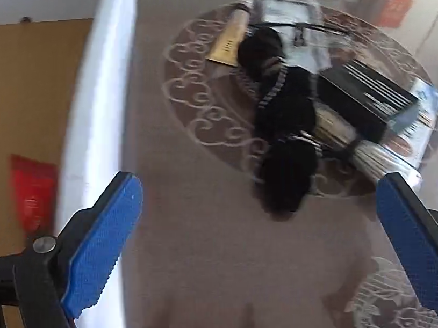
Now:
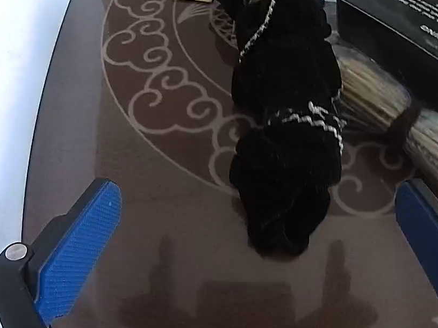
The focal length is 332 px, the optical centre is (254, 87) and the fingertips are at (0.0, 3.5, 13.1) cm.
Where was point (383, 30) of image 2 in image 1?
[342, 95]
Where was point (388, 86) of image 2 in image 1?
[344, 126]
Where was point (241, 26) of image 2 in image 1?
[262, 87]
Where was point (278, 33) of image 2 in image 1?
[283, 93]
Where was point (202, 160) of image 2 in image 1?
[237, 162]
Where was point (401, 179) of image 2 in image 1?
[350, 179]
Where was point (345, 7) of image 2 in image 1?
[322, 79]
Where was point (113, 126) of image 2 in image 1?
[181, 140]
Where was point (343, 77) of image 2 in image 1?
[318, 119]
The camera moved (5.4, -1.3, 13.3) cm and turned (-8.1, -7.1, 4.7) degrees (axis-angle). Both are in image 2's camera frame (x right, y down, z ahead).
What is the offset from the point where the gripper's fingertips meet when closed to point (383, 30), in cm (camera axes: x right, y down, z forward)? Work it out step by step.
Same point in image 1: (342, 95)
Lens distortion: too large to triangulate
Depth ~ 17.7 cm
Right of the camera ~ 7.3 cm
Down from the camera ~ -3.2 cm
Offset = (right, down, depth) - fingertips = (7.3, -3.2, 17.7) - (0.0, 3.5, 13.1) = (7.3, -6.7, 4.6) cm
Between the fingers? no
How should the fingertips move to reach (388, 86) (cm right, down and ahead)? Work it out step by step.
Same point in image 1: (344, 126)
Lens distortion: too large to triangulate
Depth ~ 16.9 cm
Right of the camera ~ 7.2 cm
Down from the camera ~ 0.0 cm
Offset = (right, down, depth) - fingertips = (7.2, 0.0, 16.9) - (0.0, 3.5, 13.1) = (7.2, -3.5, 3.8) cm
Between the fingers? no
